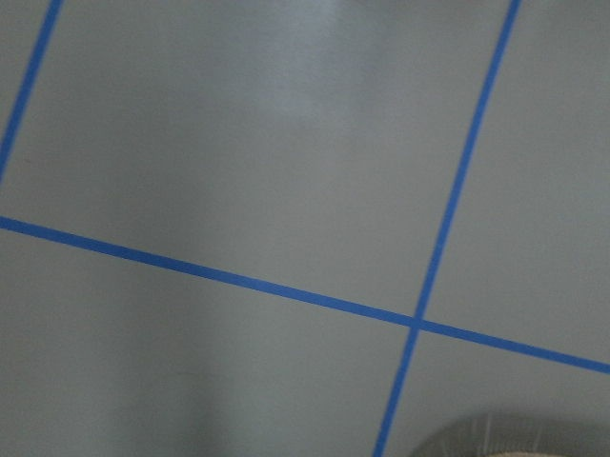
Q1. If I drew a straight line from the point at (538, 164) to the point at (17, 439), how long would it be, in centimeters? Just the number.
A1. 54.5

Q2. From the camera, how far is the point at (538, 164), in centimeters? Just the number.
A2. 44.0

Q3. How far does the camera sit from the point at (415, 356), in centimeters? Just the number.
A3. 42.6

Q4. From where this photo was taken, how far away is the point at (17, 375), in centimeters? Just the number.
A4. 37.6

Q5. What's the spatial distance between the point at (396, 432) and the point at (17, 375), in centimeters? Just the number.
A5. 34.6

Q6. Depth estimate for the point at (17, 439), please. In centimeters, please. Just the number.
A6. 37.7

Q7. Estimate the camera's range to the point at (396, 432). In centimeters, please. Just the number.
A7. 42.5

